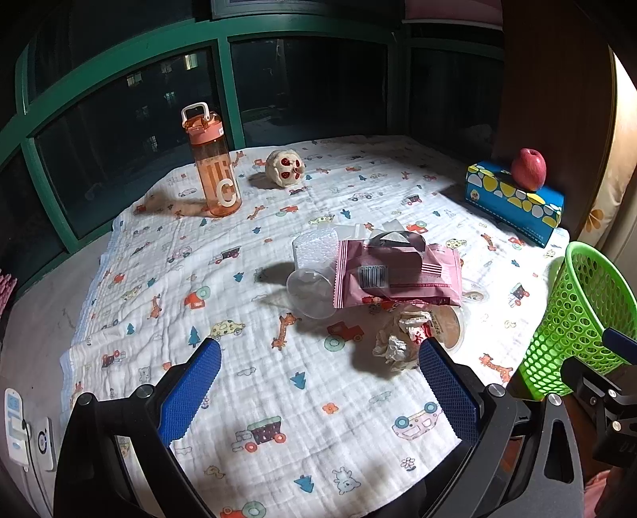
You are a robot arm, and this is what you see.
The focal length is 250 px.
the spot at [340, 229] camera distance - 415 mm
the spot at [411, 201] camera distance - 472 mm
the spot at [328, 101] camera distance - 661 mm
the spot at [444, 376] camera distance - 80 mm
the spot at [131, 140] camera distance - 464 mm
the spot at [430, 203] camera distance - 468 mm
